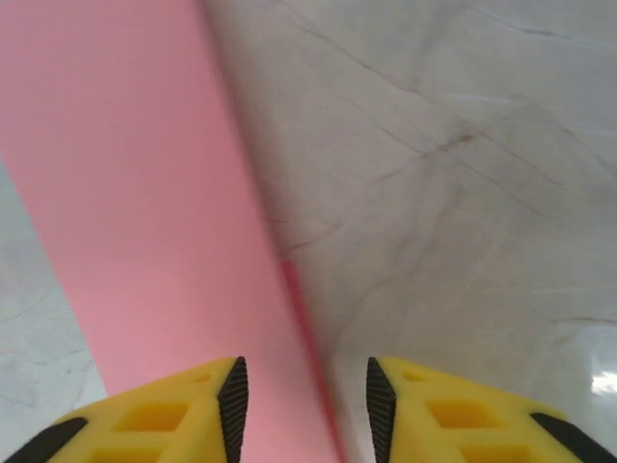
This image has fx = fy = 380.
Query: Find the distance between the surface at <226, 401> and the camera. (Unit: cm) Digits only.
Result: 7.5
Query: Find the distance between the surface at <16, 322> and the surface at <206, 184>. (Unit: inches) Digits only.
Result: 5.1
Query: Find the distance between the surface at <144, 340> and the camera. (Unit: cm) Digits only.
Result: 13.5
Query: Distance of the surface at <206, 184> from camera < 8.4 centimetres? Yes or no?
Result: No.
